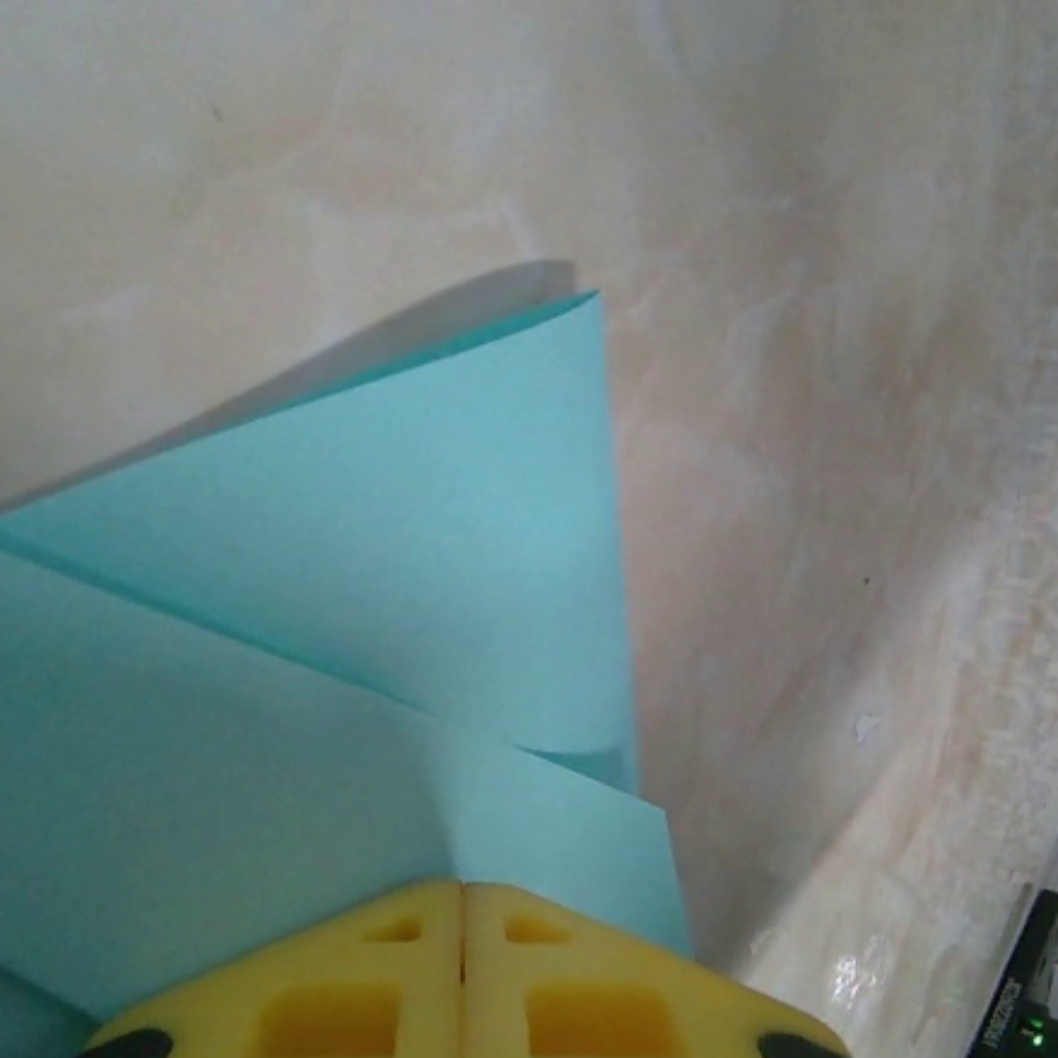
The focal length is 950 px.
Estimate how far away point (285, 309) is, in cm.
7.1
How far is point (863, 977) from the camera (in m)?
0.23
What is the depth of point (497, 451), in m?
0.09
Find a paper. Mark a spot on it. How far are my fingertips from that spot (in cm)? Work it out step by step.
Where the fingertips would meet: at (462, 932), depth: about 9.4 cm
Paper: at (119, 796), depth: about 6.6 cm
Ahead = object depth - fingertip depth = 6.6 - 9.4 = -2.8 cm
Right of the fingertips: about -2.4 cm
Down from the fingertips: about -2.0 cm
Distance = sqrt(ahead^2 + right^2 + down^2) = sqrt((-2.8)^2 + (-2.4)^2 + (-2.0)^2) = 4.2 cm
